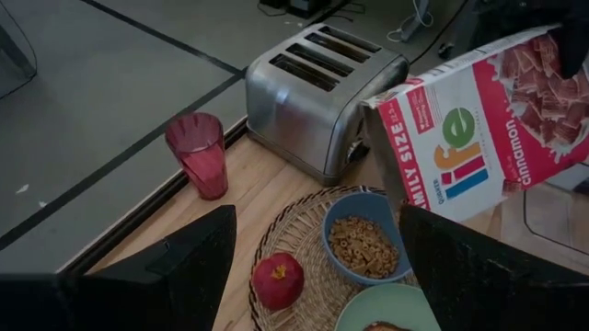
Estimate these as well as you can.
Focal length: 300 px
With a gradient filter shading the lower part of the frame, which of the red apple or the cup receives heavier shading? The red apple.
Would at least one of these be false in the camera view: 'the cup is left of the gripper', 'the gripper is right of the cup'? No.
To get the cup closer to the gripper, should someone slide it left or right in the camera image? Right.
